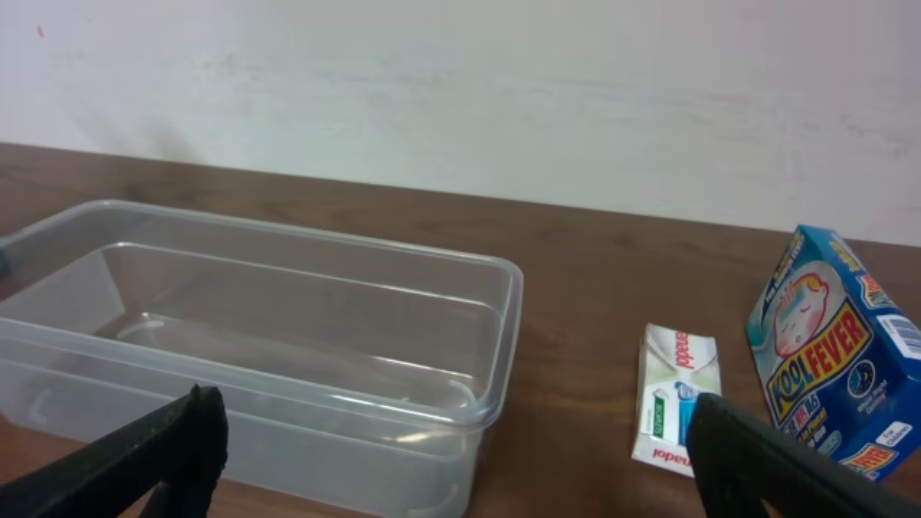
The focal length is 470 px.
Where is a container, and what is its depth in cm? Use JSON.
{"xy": [347, 331], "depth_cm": 34.8}
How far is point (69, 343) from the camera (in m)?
0.227
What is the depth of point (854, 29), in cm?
46.5
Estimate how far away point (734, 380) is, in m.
0.351
